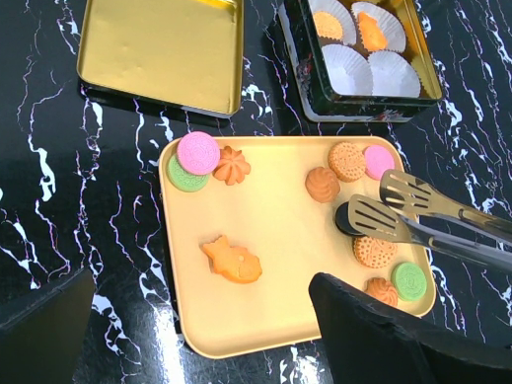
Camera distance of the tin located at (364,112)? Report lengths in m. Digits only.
0.453
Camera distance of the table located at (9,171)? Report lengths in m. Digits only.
0.349
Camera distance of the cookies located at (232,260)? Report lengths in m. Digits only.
0.374
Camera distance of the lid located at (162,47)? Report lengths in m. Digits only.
0.427
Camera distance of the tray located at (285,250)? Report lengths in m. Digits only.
0.410
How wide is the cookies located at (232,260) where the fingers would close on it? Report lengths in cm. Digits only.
3.5
